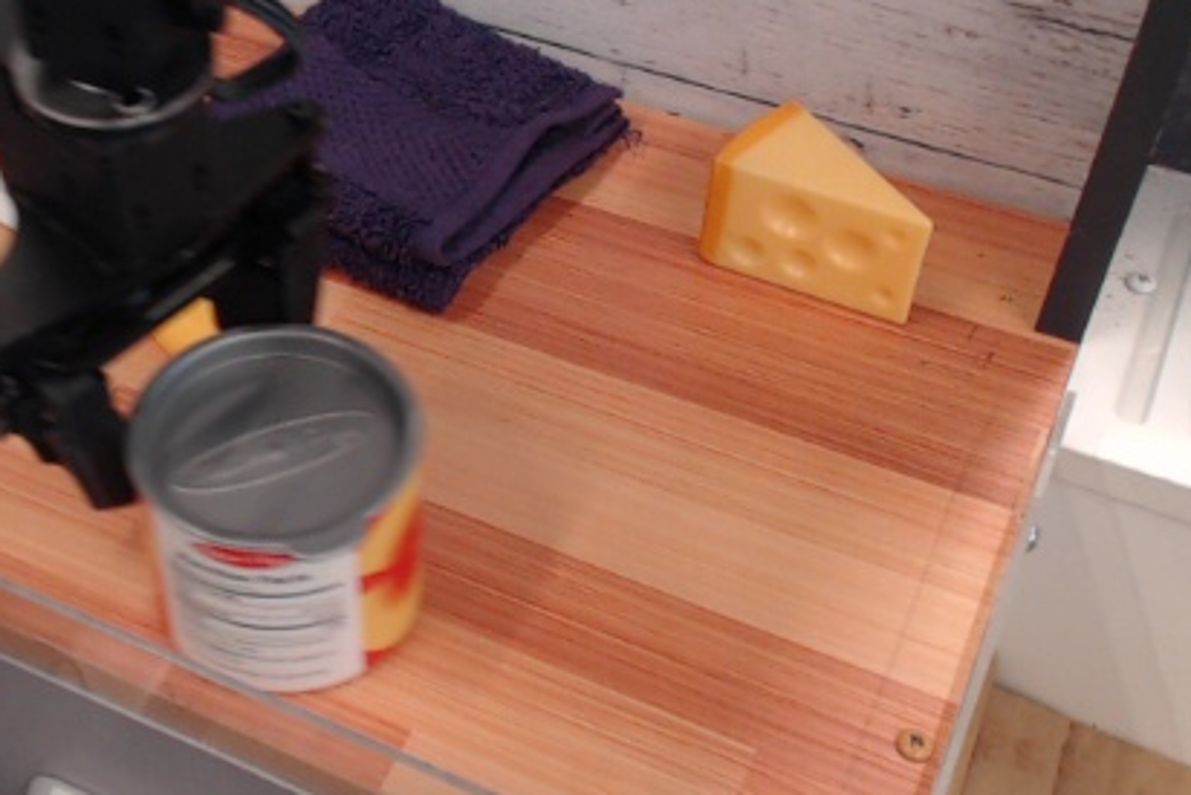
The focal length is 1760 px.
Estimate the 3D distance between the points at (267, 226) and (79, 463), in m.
0.069
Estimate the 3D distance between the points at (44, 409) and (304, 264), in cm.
7.4
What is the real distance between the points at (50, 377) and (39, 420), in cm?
1.4
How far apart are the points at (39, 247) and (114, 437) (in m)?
0.047
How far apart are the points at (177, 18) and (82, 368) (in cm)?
8.2
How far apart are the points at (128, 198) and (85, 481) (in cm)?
7.3
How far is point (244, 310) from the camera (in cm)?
43.6
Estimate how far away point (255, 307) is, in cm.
43.1
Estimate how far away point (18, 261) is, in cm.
37.3
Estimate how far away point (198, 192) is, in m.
0.372
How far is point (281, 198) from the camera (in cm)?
40.4
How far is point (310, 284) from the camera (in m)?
0.418
